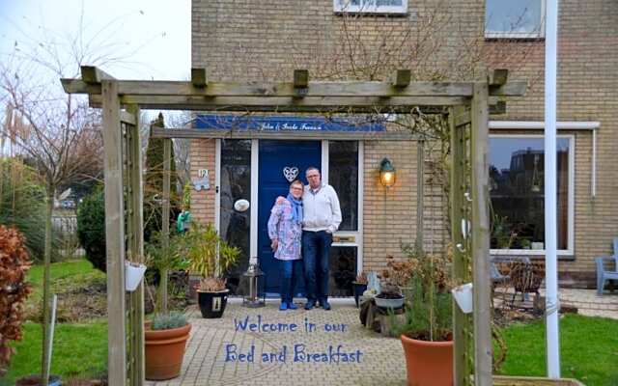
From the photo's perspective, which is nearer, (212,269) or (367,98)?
(367,98)

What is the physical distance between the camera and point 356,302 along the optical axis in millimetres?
8344

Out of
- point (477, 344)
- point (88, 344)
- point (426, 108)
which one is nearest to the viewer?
point (477, 344)

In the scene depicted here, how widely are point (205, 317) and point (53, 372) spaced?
2678 mm

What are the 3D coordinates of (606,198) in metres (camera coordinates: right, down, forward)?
(4.77, 0.08, 9.34)

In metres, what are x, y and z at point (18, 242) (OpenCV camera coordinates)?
(-2.03, 0.35, 4.09)

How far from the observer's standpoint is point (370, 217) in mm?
8719

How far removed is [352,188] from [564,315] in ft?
11.0

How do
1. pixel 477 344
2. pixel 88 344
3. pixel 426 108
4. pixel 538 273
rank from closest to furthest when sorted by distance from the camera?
pixel 477 344
pixel 426 108
pixel 88 344
pixel 538 273

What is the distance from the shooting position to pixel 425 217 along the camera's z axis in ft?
28.6

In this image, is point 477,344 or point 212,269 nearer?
point 477,344

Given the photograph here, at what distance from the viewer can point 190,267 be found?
822cm

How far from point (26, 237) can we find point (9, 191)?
2.17 feet

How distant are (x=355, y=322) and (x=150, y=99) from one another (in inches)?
176

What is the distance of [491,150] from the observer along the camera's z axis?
9.74 m

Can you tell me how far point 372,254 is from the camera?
8.71m

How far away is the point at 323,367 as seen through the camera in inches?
219

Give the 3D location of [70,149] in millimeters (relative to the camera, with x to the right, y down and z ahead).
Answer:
(-2123, -392, 5203)

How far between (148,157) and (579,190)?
25.8 ft

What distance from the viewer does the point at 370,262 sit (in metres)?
8.71

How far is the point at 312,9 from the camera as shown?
868 cm

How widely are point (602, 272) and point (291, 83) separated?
714 cm

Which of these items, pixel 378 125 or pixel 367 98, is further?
pixel 378 125
